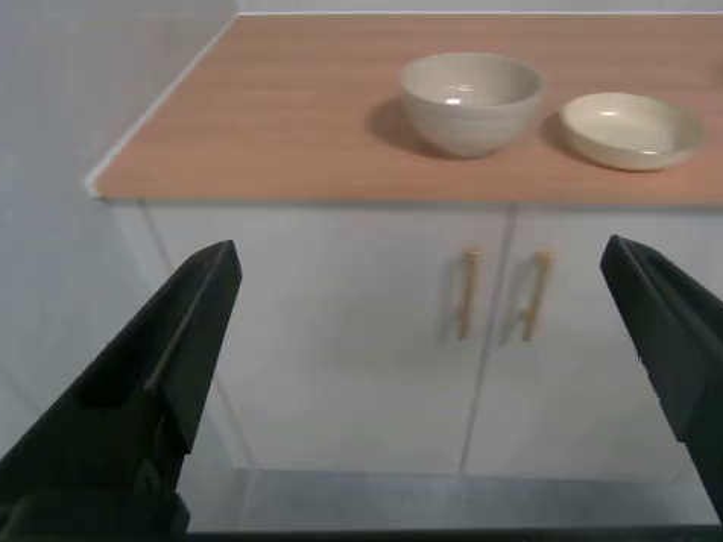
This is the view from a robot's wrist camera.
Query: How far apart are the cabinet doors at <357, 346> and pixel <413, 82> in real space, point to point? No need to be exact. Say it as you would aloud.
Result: fourteen inches
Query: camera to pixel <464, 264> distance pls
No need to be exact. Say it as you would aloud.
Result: twenty-two inches
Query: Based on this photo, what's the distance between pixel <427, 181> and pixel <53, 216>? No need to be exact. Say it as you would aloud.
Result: fourteen inches
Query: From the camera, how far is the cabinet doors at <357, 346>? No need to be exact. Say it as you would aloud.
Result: twenty-six inches
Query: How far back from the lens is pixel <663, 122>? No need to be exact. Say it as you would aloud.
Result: twenty-one inches
